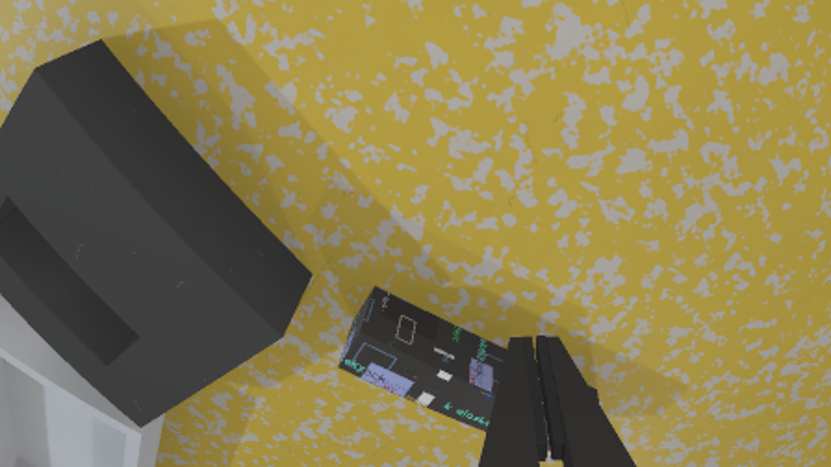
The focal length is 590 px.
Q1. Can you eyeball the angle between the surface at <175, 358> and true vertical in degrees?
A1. 90°

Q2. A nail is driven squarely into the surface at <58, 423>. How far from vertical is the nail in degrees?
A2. 0°

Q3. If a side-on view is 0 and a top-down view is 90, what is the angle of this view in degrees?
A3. 58°

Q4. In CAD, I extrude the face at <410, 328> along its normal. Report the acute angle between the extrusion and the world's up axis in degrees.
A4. 90°

